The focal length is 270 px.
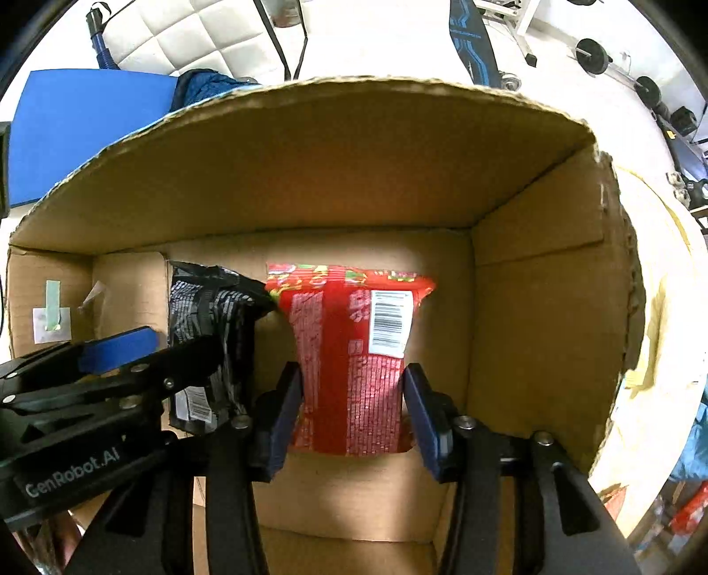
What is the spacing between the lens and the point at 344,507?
15.2 cm

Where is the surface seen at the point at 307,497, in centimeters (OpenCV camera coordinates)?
(-3.1, 14.1, 15.5)

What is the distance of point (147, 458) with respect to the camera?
46 mm

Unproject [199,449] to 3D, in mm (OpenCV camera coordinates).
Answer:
(-45, 44, 63)

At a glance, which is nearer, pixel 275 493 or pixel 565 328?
pixel 565 328

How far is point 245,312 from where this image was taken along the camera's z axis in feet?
0.422

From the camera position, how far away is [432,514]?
147 mm

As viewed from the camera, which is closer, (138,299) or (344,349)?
(344,349)

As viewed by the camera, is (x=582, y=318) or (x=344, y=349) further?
(x=344, y=349)

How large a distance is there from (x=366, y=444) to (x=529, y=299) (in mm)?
98

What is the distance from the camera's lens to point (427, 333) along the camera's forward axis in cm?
15.0

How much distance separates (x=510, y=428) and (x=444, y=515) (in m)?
0.104

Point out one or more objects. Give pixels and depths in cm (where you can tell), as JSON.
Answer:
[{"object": "red foil packet", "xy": [354, 358], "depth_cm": 11.5}, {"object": "corrugated cardboard box", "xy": [309, 176]}]

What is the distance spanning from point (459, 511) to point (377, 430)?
74 millimetres

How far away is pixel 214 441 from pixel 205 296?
9.0cm

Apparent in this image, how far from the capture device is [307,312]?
4.77 inches

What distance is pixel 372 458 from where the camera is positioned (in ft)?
0.495

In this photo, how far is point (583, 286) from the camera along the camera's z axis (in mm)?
66
